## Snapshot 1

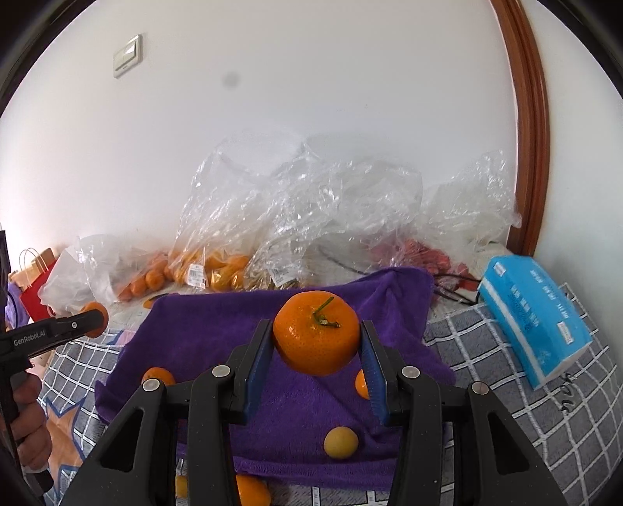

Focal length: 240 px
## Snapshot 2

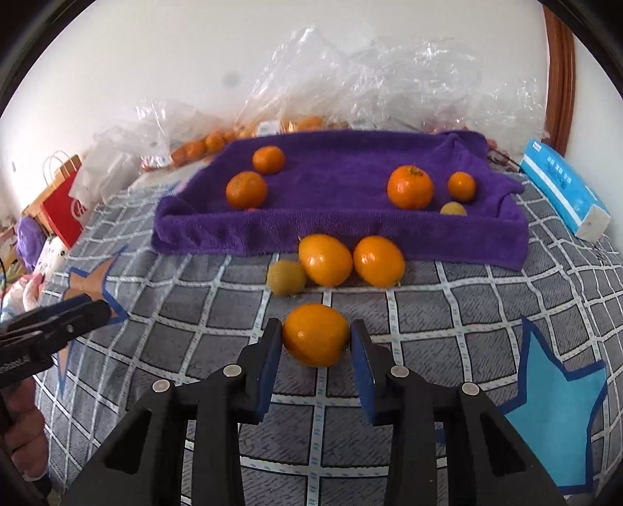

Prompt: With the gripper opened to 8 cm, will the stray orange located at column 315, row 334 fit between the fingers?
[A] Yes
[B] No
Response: [A] Yes

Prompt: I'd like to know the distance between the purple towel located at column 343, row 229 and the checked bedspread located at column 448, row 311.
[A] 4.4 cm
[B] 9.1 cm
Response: [B] 9.1 cm

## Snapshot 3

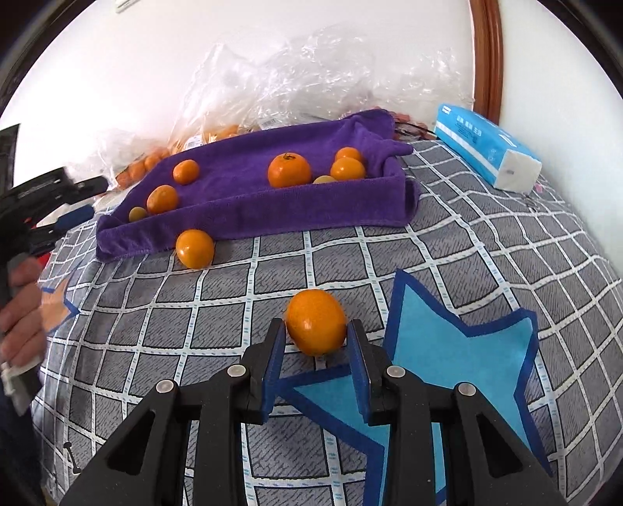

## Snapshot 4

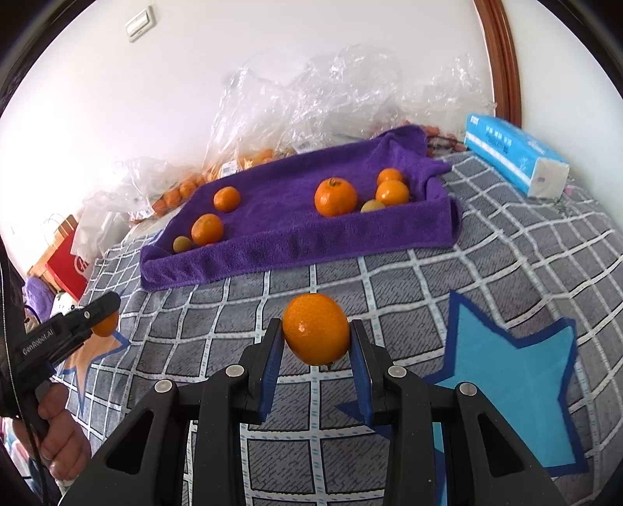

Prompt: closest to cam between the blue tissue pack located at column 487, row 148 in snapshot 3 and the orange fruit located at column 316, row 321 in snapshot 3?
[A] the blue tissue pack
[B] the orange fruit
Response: [B] the orange fruit

